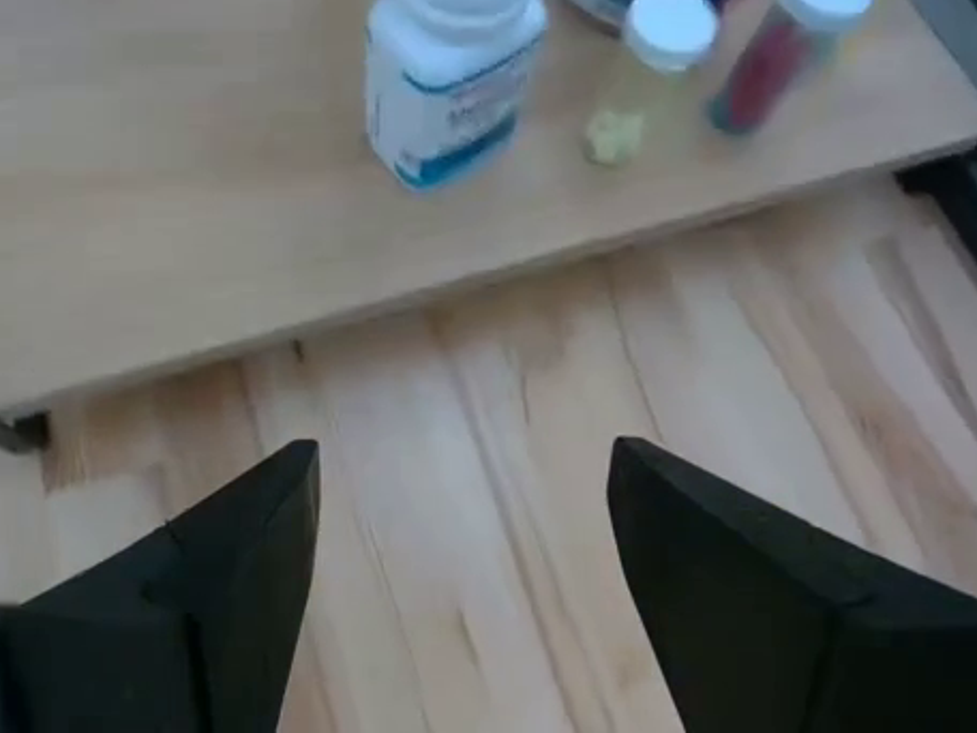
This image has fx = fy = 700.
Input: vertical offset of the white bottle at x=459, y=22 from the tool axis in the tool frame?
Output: Up by 0.072 m
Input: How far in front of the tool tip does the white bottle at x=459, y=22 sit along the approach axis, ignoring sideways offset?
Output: 0.109 m
